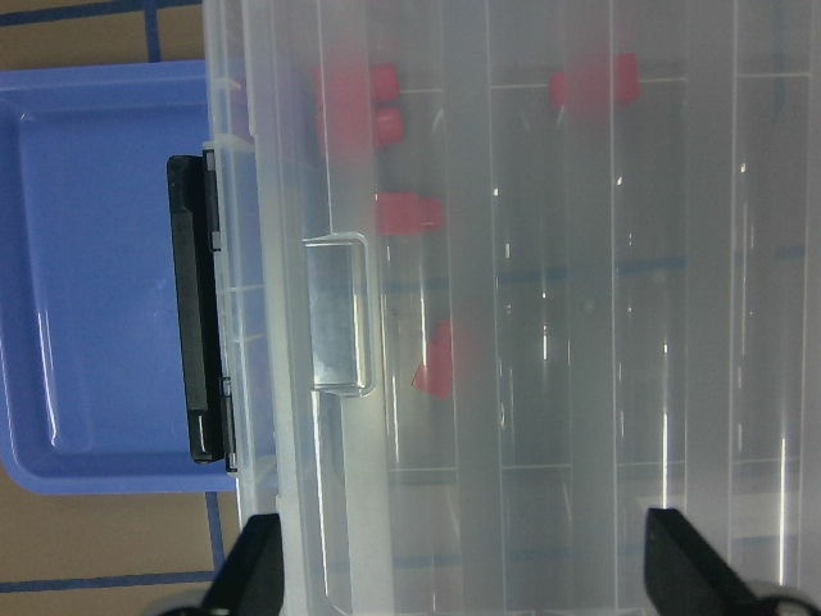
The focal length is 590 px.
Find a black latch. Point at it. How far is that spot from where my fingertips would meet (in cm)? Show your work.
Where the fingertips would meet: pixel (460, 523), depth ≈ 16.0 cm
Black latch: pixel (193, 173), depth ≈ 32.1 cm
Forward = object depth - fingertip depth = 32.1 - 16.0 = 16.1 cm
Right of the fingertips ≈ -13.1 cm
Down from the fingertips ≈ -13.1 cm
Distance = √(forward² + right² + down²) = √(16.1² + (-13.1)² + (-13.1)²) = 24.5 cm
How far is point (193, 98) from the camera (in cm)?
45.3
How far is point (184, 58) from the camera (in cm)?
45.7
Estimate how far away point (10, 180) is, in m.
0.46
